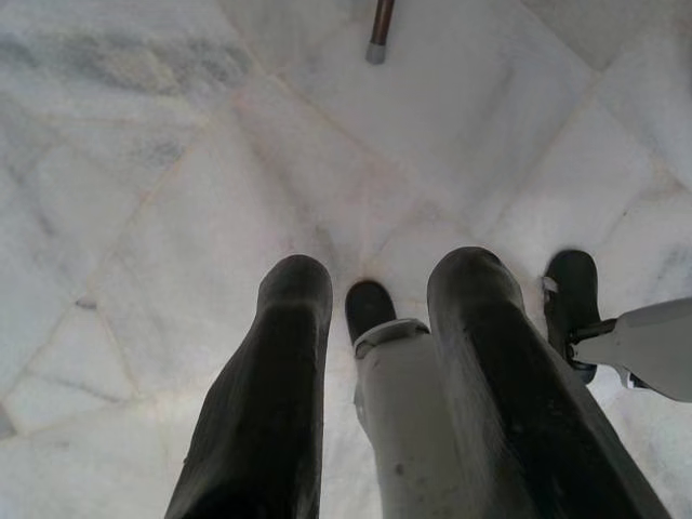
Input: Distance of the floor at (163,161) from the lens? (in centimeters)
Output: Looks like 59.1 centimeters.
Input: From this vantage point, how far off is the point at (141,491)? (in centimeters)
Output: 62.9 centimeters, roughly.
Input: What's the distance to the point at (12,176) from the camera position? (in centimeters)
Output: Roughly 59.3 centimeters.
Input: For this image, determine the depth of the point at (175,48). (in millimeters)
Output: I'd estimate 579 millimeters.
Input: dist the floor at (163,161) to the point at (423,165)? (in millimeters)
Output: approx 356 millimeters
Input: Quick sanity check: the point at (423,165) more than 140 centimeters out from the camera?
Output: nope
